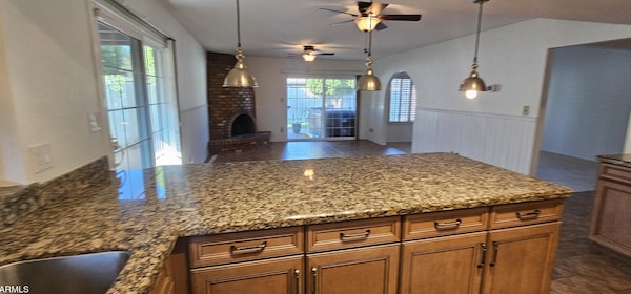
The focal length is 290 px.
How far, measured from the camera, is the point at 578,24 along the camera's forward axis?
10.6ft

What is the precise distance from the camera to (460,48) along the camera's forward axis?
16.2ft

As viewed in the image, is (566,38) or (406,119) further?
(406,119)

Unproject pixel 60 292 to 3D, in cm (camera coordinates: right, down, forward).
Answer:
(-88, 50, 99)

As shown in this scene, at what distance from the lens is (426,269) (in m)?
1.49

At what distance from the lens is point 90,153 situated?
168cm

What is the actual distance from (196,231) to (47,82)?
1.02 m

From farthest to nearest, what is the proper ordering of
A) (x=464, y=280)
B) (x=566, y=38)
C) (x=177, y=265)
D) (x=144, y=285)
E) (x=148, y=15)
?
(x=566, y=38) → (x=148, y=15) → (x=464, y=280) → (x=177, y=265) → (x=144, y=285)

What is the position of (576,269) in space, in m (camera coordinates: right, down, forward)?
(2.13, 1.00, 2.39)

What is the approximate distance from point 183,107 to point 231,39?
6.24 feet

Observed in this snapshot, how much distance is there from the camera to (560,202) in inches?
64.5

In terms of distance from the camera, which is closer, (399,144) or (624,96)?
(624,96)

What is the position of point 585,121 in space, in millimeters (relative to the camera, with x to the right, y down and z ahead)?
(5776, -554, 6274)

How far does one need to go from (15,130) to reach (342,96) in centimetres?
792

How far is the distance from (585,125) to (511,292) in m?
6.72

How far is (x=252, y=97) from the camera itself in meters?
7.87

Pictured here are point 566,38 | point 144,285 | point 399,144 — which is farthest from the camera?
point 399,144

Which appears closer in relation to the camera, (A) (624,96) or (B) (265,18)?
(B) (265,18)

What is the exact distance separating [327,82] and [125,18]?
657 cm

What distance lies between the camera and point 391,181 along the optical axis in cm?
172

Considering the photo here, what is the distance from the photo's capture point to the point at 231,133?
24.5 feet

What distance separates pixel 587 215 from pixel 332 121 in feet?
20.0

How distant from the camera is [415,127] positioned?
6.35 metres
